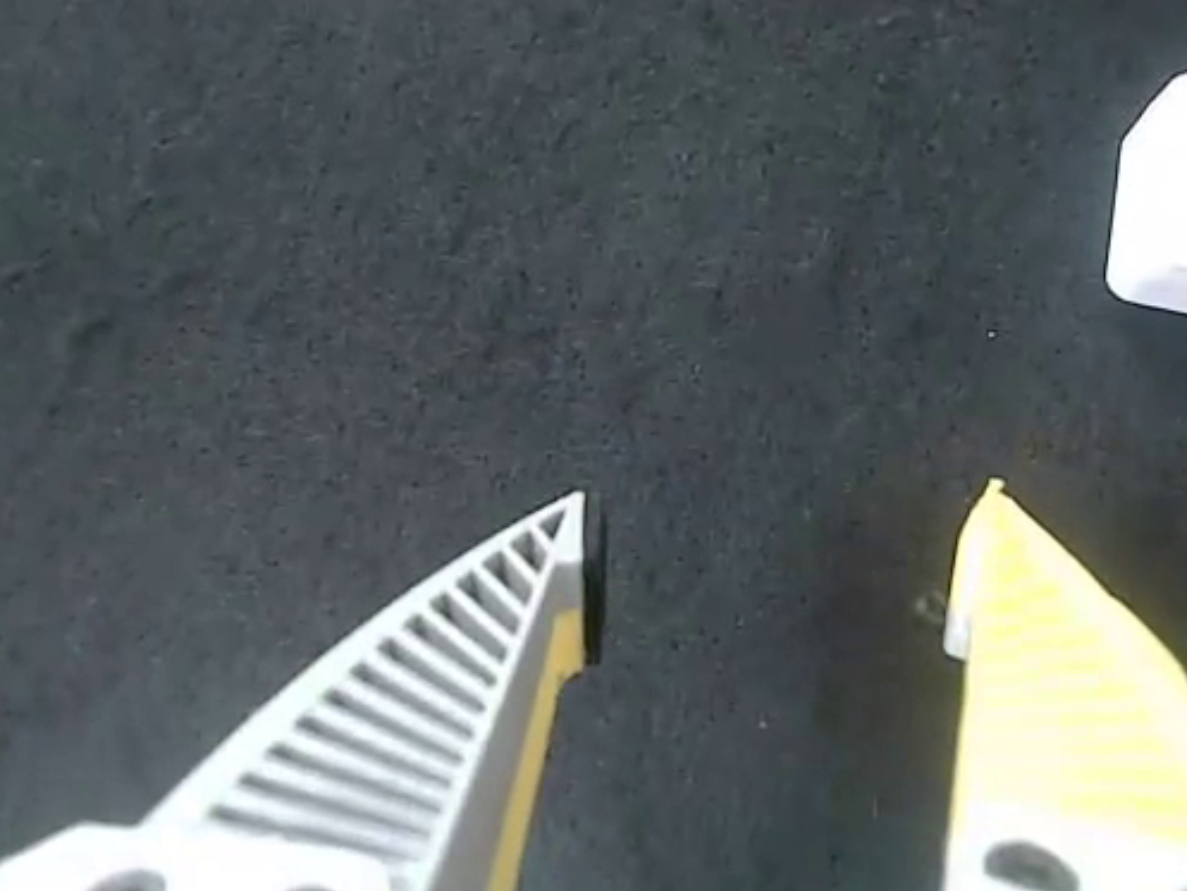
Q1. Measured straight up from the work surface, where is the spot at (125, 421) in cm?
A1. 0.0

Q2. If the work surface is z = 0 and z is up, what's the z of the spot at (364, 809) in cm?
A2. 8.6

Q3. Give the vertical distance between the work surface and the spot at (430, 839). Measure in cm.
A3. 8.7

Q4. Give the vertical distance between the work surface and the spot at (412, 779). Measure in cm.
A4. 8.3

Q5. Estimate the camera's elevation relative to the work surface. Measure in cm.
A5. 17.0

